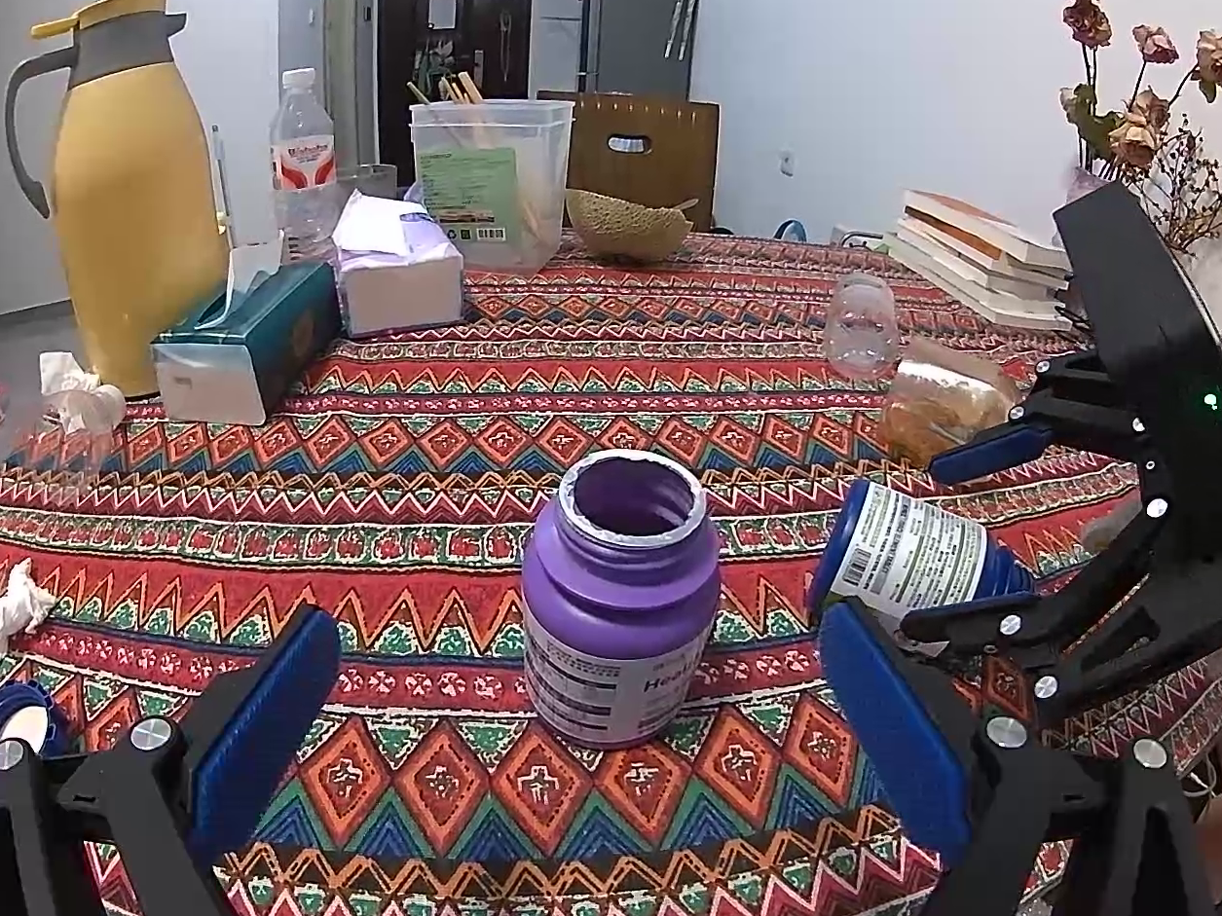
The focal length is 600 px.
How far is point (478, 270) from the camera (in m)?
0.599
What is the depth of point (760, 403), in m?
0.408
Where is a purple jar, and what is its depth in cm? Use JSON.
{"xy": [622, 582], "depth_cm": 15.8}
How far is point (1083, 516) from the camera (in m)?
0.312
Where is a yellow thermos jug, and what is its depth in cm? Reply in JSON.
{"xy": [135, 222], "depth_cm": 31.4}
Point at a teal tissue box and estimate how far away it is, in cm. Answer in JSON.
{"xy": [233, 371], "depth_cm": 33.0}
